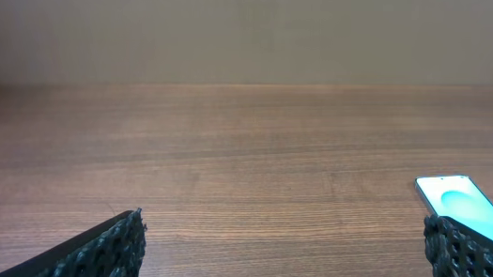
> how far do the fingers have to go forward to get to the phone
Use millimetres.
196 mm
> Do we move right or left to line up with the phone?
right
